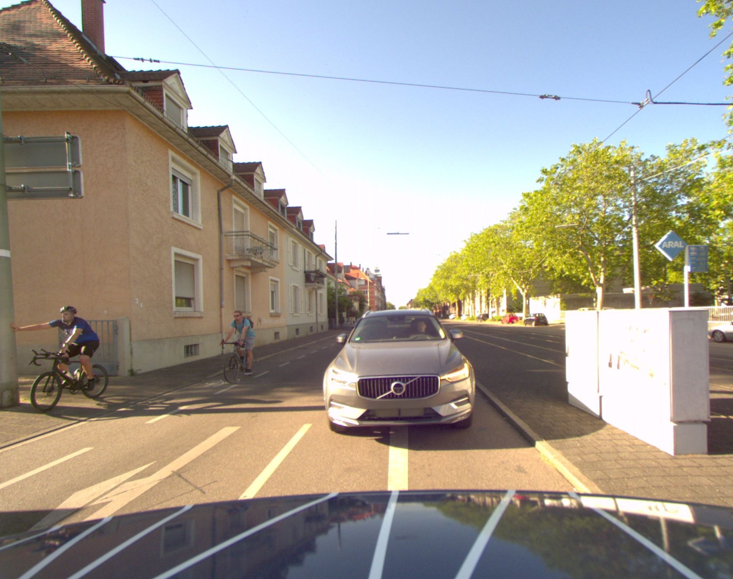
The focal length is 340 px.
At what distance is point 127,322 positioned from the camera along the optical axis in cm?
981

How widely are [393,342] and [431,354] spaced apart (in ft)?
8.21

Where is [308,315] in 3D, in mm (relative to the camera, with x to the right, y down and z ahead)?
(-4466, 2222, 27909)

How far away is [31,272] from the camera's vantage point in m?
10.1

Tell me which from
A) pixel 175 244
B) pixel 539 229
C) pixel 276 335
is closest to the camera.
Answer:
pixel 175 244

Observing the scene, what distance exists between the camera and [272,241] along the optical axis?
21412mm

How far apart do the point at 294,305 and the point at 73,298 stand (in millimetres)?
15056

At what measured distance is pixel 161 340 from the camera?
11029 millimetres

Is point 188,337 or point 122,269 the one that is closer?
point 122,269

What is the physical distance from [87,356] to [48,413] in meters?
1.12

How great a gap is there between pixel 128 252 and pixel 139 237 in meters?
0.67

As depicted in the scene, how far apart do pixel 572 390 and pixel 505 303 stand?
67.2 metres

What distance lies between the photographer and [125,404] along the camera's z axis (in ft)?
24.4

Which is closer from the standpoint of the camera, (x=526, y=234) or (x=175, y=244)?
(x=175, y=244)

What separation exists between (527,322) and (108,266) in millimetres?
40575

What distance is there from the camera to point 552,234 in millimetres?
28952

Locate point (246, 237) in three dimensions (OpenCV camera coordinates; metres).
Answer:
(-4.90, -2.11, 15.05)

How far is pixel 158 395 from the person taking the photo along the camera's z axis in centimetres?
817

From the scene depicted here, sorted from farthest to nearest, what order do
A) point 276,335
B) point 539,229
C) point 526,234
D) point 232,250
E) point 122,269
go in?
point 526,234
point 539,229
point 276,335
point 232,250
point 122,269

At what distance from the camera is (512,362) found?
32.4 feet

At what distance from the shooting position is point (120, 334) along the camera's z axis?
31.3 feet

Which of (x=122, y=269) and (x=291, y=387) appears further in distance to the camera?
(x=122, y=269)

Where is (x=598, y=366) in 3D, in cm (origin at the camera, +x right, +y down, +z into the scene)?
(295, 97, 405)
